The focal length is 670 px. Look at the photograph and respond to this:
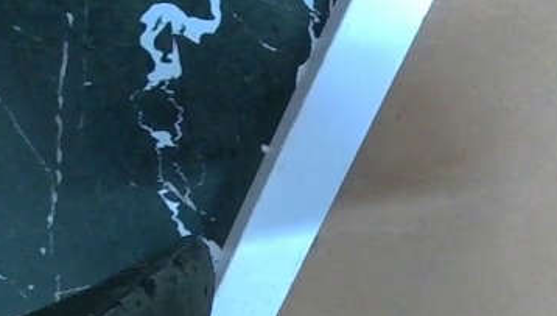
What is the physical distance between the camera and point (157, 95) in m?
0.193

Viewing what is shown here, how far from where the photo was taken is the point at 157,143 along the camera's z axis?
7.78 inches

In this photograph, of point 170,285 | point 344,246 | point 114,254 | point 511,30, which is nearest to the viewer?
point 170,285

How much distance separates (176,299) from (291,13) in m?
0.087

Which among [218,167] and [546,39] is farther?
[218,167]

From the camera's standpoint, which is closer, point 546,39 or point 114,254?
point 546,39

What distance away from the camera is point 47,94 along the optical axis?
0.193m

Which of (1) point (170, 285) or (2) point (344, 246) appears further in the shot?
(2) point (344, 246)

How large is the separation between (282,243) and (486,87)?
6.7cm

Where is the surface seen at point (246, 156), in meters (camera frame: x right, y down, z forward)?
(-0.008, 0.000, 0.199)

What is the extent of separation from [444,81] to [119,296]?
0.320ft

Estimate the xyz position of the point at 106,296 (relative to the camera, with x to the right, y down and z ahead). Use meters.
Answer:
(-0.026, 0.022, 0.111)

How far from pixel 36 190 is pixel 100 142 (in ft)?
0.076

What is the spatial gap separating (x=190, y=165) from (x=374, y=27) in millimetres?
70

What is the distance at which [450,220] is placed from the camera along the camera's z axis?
182 millimetres

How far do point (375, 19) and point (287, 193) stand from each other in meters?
0.050

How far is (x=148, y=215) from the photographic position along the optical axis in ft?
0.674

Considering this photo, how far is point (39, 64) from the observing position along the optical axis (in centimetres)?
19.0

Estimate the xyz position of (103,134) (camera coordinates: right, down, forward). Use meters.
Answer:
(-0.047, -0.006, 0.197)

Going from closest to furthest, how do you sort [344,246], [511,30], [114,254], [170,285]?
[170,285] → [511,30] → [344,246] → [114,254]

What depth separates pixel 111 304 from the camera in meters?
0.107

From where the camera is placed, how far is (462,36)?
164 millimetres

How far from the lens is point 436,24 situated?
0.163 metres
